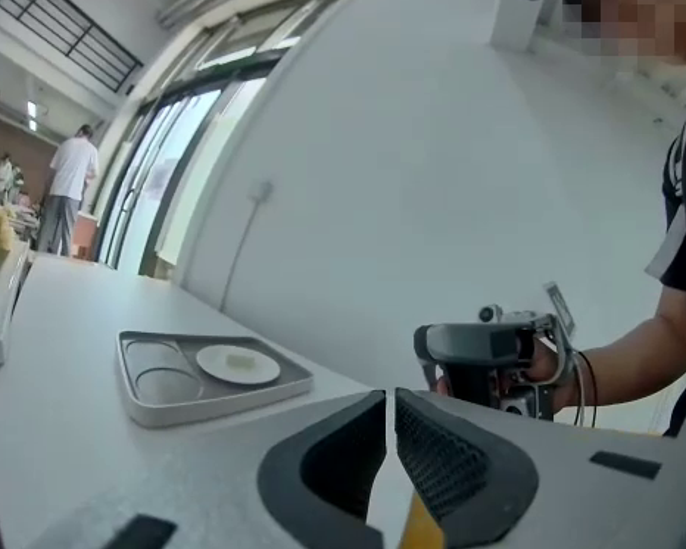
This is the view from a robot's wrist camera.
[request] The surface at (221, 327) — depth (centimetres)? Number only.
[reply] 63
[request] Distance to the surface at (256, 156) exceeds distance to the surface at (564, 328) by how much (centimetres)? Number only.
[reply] 85
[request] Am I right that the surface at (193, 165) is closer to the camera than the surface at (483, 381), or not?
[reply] no
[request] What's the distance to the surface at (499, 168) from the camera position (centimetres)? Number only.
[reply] 61
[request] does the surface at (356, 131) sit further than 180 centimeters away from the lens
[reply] no
